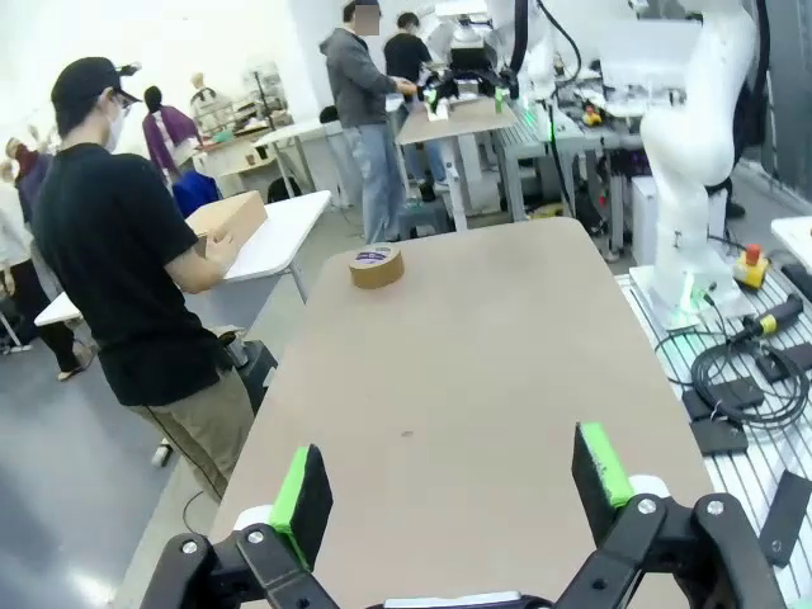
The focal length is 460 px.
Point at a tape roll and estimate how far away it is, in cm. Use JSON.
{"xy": [376, 267], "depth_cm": 89.3}
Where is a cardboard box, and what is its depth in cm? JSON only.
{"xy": [237, 216], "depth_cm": 134.6}
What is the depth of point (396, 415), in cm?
61.5
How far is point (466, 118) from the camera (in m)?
2.229
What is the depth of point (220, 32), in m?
4.132
